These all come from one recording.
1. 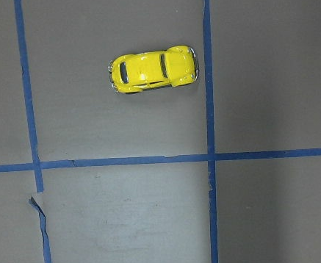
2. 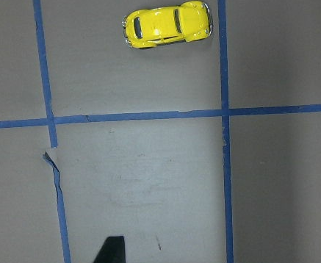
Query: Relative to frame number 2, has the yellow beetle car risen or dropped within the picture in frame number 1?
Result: dropped
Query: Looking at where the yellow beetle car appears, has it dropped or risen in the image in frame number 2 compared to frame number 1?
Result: risen
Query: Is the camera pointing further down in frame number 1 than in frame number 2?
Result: no
